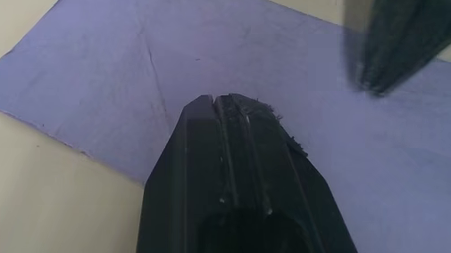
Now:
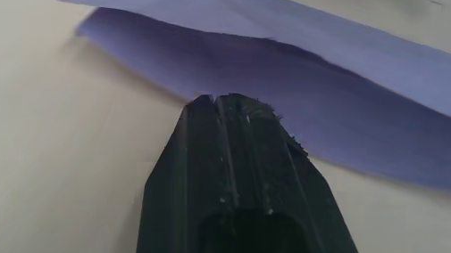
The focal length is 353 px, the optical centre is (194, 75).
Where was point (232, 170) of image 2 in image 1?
on the gripper
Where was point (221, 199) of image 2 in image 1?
on the gripper
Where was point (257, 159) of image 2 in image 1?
on the gripper
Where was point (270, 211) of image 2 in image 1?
on the gripper
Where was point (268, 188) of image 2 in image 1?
on the gripper
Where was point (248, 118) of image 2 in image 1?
on the gripper
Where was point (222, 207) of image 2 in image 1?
on the gripper
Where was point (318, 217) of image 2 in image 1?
on the gripper
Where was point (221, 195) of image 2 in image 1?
on the gripper
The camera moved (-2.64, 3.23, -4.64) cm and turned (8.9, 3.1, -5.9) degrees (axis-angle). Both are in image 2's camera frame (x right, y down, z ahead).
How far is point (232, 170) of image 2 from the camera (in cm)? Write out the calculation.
In image 1: it moves with the camera, so can't triangulate
Depth by eye ≈ 6.0 cm
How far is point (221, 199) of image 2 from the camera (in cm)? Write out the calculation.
In image 1: it moves with the camera, so can't triangulate
Depth by eye ≈ 5.6 cm
